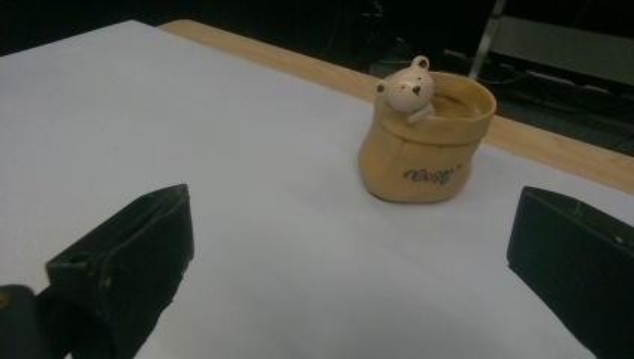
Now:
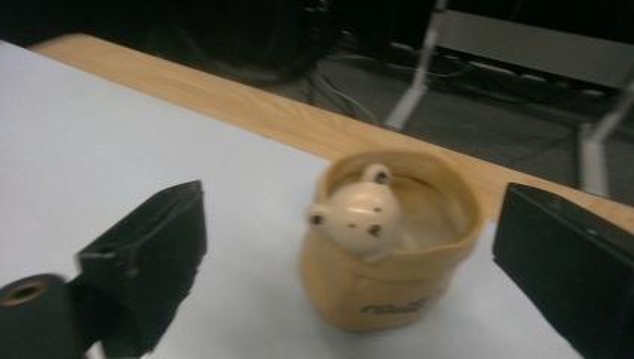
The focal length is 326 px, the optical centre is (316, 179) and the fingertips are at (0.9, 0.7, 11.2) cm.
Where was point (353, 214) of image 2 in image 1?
[404, 83]
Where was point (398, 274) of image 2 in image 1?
[431, 137]
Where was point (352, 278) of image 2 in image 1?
[398, 144]
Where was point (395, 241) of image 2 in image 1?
[430, 109]
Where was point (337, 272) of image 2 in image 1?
[388, 141]
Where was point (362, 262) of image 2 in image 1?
[406, 124]
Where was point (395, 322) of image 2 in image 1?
[428, 196]
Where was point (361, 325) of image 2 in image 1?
[402, 194]
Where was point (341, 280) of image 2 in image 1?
[391, 147]
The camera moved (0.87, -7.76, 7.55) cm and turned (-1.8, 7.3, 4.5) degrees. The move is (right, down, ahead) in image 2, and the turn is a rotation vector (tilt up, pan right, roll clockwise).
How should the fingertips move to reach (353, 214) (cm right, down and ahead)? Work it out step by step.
Match in image 1: (404, 83)
Lens distortion: small
Without the rotation = (404, 83) rotated by (1.8, -7.3, -4.5) degrees = (353, 69)
Shift in y = 69 - 214 = -145 px
Pixels from centre = 69 - 179 = -110 px
Depth = (focal length * move down - pixels from centre * move ahead) / shift = (326 * (-7.76) - (-110) * 7.55) / (-145) = (-2529.76 - (-830.5)) / (-145) = -1699.26 / (-145) = 11.7 cm
Right of the camera = (x - centre x) * depth / focal length = (353 - 316) * 11.7 / 326 = 1.3 cm
Down from the camera = (y - centre y) * depth / focal length = (214 - 179) * 11.7 / 326 = 1.3 cm
From the fingertips = (right, down, depth) - fingertips = (1.3, 1.3, 11.7) - (0.9, 0.7, 11.2) = (0.4, 0.6, 0.5) cm
Would the fingertips close on that exact spot? yes
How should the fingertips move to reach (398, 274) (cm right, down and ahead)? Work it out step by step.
Match in image 1: (431, 137)
Lens distortion: small
Without the rotation = (431, 137) rotated by (1.8, -7.3, -4.5) degrees = (383, 121)
Shift in y = 121 - 274 = -153 px
Pixels from centre = 121 - 179 = -58 px
Depth = (focal length * move down - pixels from centre * move ahead) / shift = (326 * (-7.76) - (-58) * 7.55) / (-153) = (-2529.76 - (-437.9)) / (-153) = -2091.86 / (-153) = 13.7 cm
Right of the camera = (x - centre x) * depth / focal length = (398 - 316) * 13.7 / 326 = 3.4 cm
Down from the camera = (y - centre y) * depth / focal length = (274 - 179) * 13.7 / 326 = 4.0 cm
From the fingertips = (right, down, depth) - fingertips = (3.4, 4.0, 13.7) - (0.9, 0.7, 11.2) = (2.5, 3.3, 2.5) cm
Would the fingertips close on that exact spot? no
